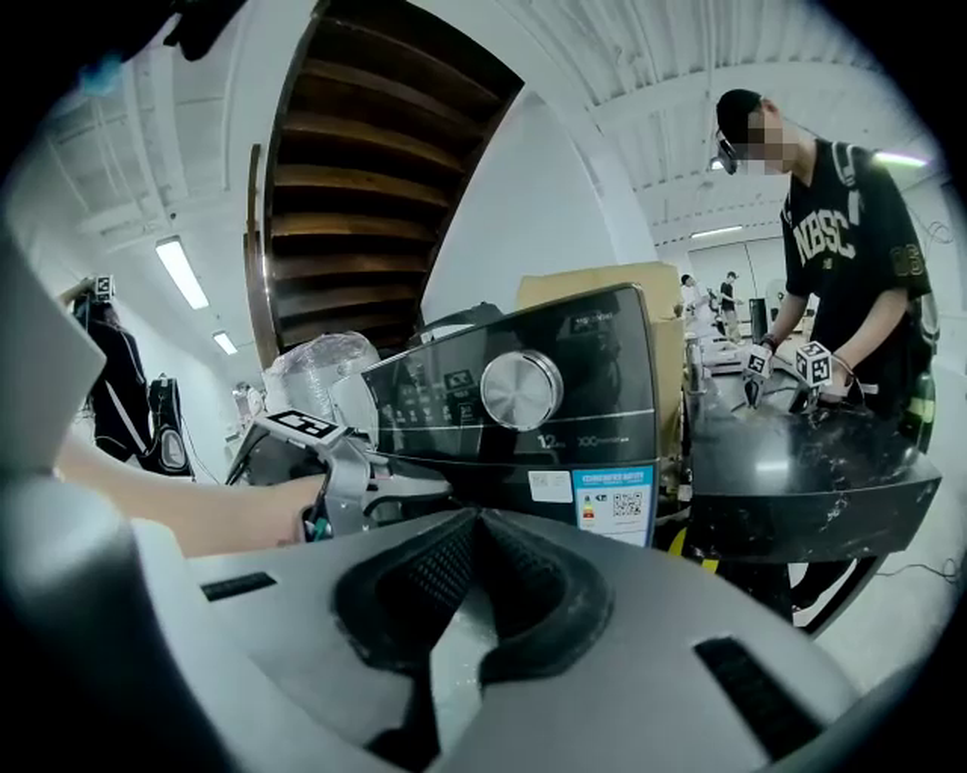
Query: how wide is the knob, more than 110 mm? Reply YES or NO.
Result: NO
Query: What's the z-distance of the knob from the camera, in mm? No need to be exact. Just the number.
Result: 172
